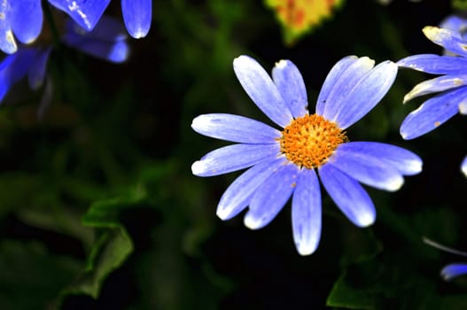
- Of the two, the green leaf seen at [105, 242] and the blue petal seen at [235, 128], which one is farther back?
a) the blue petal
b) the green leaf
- b
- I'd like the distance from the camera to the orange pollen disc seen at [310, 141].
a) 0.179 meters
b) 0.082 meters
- a
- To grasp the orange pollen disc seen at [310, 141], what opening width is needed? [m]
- 0.011 meters.
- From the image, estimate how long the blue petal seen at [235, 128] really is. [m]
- 0.014 meters.
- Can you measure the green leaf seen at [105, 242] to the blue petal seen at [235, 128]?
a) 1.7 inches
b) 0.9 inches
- a
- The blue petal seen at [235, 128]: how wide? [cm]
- 0.4 centimeters.
